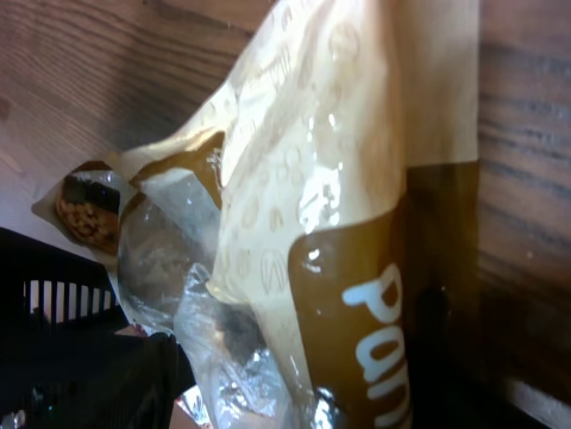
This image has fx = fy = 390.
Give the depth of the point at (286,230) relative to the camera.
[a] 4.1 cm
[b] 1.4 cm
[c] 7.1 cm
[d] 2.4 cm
c
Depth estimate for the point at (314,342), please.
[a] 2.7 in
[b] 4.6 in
a
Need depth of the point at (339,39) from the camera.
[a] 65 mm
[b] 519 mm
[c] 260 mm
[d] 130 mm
a
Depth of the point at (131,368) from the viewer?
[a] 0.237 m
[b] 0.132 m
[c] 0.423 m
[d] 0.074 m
d
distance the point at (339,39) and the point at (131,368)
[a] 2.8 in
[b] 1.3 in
a
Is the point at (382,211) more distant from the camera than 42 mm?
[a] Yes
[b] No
a
